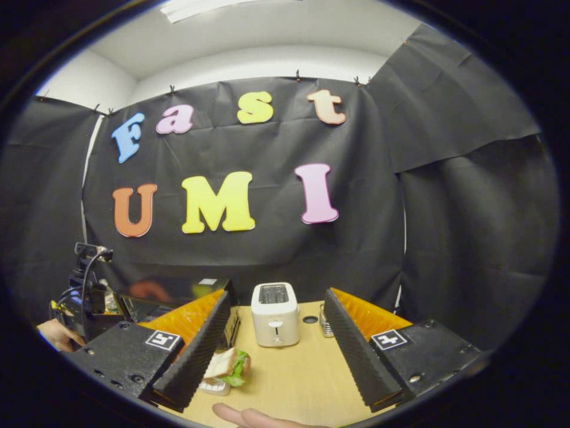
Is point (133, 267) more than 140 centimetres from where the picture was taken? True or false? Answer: False.
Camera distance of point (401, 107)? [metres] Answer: 0.668 metres.
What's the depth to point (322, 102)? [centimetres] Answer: 90.4 centimetres.
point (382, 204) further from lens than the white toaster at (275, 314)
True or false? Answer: True.
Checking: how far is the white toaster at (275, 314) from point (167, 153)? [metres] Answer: 0.990 metres.
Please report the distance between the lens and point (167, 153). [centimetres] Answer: 84.0 centimetres.
